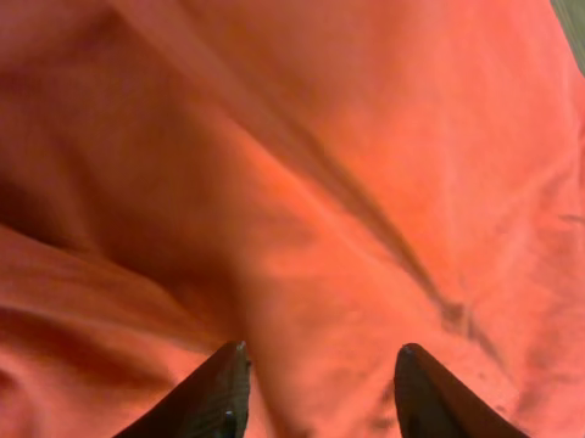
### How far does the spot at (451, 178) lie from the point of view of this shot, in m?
0.164 metres.

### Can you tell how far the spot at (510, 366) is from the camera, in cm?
Roughly 19.5 centimetres from the viewpoint.

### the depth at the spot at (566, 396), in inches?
It's 8.4 inches away.

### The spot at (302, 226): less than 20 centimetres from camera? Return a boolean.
True

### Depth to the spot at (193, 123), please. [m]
I'd estimate 0.129 metres.

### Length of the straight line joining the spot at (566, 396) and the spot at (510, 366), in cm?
5.5 centimetres

